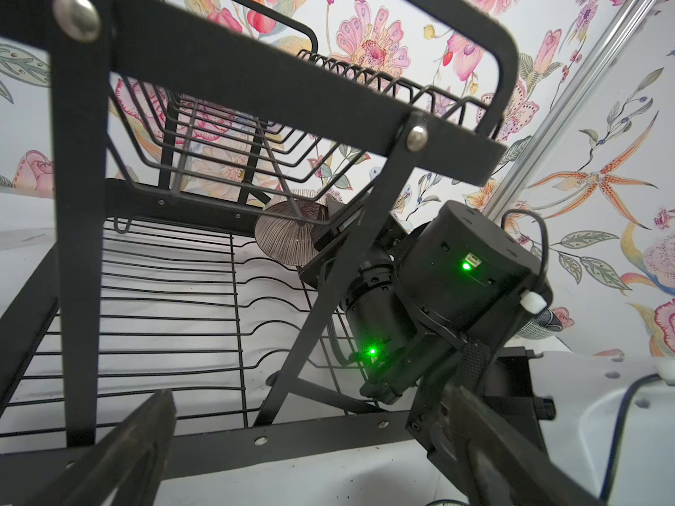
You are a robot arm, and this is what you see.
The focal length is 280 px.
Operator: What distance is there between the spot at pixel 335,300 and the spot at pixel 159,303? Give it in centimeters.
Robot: It comes to 22.5 cm.
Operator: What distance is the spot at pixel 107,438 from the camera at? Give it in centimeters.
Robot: The spot at pixel 107,438 sits about 6.7 cm away.
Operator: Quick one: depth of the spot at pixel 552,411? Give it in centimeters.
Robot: 15.5 cm or so.
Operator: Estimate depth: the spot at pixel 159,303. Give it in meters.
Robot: That's 0.280 m.
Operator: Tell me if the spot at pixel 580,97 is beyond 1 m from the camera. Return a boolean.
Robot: false
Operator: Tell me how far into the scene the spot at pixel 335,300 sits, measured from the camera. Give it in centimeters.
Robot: 15.4 cm or so.
